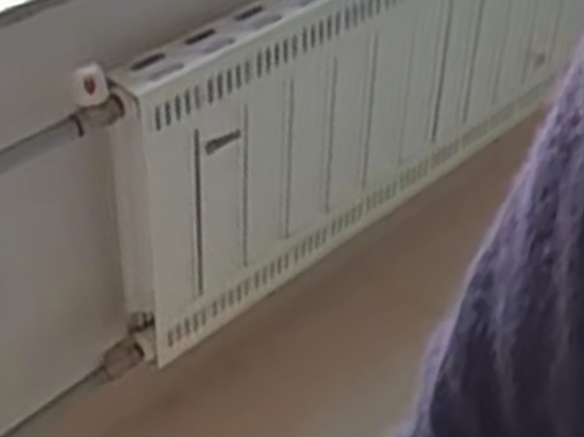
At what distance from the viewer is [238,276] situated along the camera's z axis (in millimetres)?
1665

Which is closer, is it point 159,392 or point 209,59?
point 209,59

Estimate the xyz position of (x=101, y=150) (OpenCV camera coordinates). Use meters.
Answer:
(-0.212, -0.075, 1.314)

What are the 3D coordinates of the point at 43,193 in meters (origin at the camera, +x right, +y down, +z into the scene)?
(-0.269, -0.027, 1.274)

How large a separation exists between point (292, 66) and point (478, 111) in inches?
21.55

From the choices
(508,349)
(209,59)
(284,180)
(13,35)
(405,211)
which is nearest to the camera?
(508,349)

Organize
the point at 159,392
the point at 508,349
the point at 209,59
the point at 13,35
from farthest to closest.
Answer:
the point at 159,392 > the point at 209,59 > the point at 13,35 > the point at 508,349

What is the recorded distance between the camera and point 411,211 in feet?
6.646

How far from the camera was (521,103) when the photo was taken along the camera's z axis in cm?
202.0

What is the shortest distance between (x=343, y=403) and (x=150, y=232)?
0.608 meters

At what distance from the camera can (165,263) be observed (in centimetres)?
154.8

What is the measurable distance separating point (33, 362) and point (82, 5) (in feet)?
1.617

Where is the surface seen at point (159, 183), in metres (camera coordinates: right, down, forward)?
(-0.162, -0.043, 1.432)

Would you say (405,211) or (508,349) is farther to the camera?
(405,211)

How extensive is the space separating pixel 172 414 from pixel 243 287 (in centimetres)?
25.9

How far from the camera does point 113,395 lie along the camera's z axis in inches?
65.81

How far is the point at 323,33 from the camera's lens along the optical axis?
147.9 centimetres

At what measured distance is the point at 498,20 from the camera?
1.808 meters

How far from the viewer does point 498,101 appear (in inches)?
76.86

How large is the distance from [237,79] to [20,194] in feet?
0.993

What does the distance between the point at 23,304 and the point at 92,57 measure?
1.002 feet

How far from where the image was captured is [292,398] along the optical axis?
1915 millimetres

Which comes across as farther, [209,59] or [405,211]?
[405,211]
